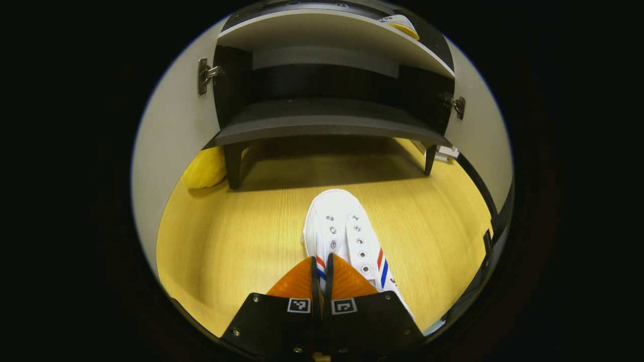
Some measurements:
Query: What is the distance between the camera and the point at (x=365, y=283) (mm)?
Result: 87 millimeters.
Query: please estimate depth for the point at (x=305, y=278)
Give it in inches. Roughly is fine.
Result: 4 inches.
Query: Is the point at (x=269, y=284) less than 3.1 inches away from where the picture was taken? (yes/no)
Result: No.
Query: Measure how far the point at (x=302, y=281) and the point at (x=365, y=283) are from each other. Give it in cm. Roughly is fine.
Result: 4 centimeters.
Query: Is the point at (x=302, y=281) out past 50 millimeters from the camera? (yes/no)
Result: Yes.
